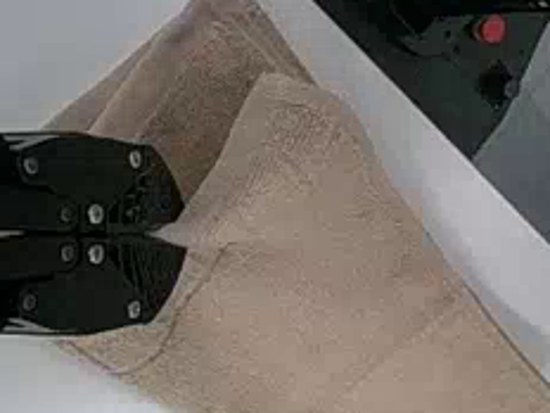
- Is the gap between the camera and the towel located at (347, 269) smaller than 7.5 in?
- No.
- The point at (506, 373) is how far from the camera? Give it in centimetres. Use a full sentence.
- The point at (506, 373) appears at a camera distance of 34.8 cm.
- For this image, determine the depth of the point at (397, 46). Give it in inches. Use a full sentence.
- From the lens, the point at (397, 46) is about 30.7 in away.
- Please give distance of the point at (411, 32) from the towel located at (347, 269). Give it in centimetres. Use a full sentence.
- Taking depth into account, the point at (411, 32) and the towel located at (347, 269) are 54.6 cm apart.
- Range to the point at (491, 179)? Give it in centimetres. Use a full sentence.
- Measured from the camera, the point at (491, 179) is 133.7 cm away.
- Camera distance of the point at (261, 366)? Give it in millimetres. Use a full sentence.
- The distance from the camera to the point at (261, 366) is 299 mm.
